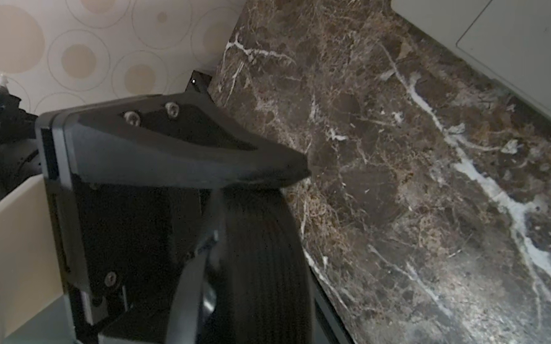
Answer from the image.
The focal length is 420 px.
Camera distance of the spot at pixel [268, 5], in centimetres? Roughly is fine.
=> 59
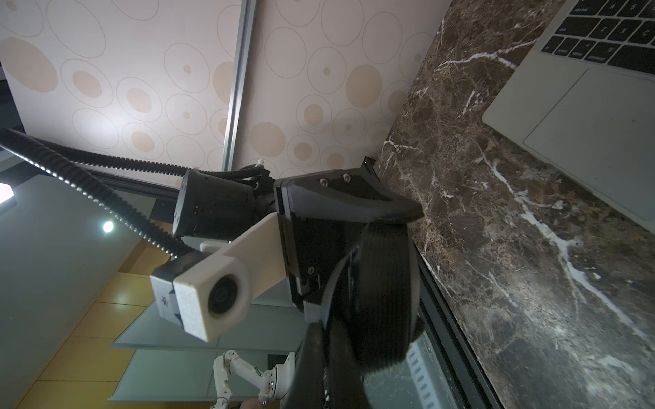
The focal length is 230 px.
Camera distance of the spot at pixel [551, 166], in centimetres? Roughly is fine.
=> 26
